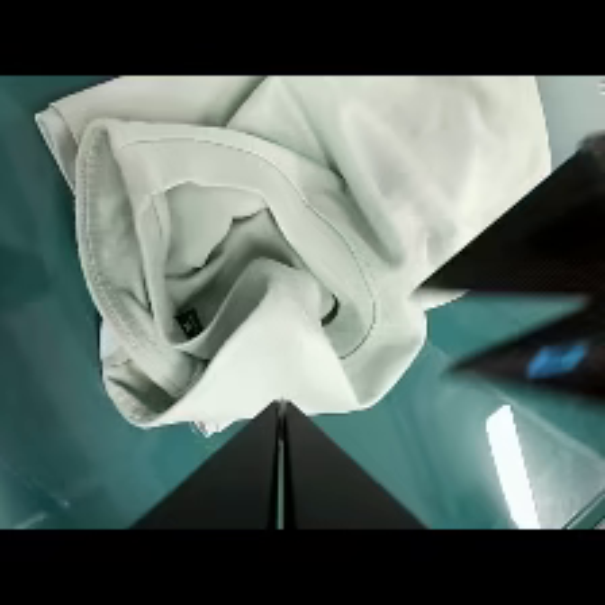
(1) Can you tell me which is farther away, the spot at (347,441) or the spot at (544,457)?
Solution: The spot at (544,457)
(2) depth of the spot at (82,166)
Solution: 303 millimeters
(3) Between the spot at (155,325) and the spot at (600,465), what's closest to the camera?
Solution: The spot at (155,325)
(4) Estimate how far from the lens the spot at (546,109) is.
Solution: 460 millimeters
